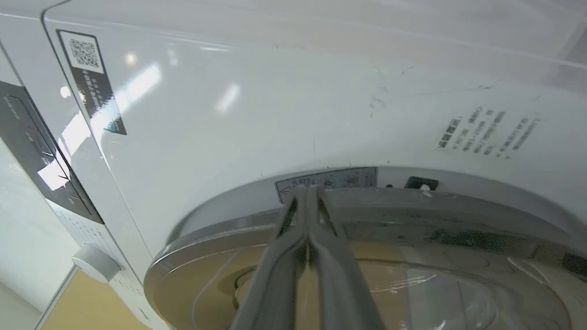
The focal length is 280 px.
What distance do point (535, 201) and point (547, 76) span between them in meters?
0.088

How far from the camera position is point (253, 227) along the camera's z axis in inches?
6.82

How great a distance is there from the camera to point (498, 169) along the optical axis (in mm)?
169

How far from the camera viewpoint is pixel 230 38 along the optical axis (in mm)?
142

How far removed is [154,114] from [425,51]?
0.159 m

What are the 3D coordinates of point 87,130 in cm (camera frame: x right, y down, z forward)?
(-14.6, -2.5, 20.4)

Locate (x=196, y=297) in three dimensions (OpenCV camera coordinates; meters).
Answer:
(-0.095, 0.129, 0.272)

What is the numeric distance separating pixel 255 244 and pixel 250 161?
2.17 inches

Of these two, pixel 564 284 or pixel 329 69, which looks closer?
pixel 329 69

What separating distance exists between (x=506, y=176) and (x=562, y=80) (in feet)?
0.203

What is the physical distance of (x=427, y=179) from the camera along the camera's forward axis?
0.181 metres

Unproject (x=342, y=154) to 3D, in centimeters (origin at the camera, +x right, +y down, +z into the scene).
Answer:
(3.1, -0.6, 17.7)

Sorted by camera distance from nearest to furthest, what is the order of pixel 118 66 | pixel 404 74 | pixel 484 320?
pixel 404 74
pixel 118 66
pixel 484 320

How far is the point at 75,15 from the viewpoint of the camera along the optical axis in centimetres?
15.5

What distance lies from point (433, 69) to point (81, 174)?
0.276 m

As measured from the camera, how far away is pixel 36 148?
0.239 metres

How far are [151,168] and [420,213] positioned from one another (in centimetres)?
18.8

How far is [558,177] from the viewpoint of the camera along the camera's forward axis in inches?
6.56

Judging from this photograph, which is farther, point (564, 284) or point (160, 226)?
point (160, 226)

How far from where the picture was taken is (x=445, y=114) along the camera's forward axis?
149mm

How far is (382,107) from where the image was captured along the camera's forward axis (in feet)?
0.496

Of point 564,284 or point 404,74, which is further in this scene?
point 564,284

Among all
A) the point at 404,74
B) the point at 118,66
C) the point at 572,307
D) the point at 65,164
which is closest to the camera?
the point at 404,74
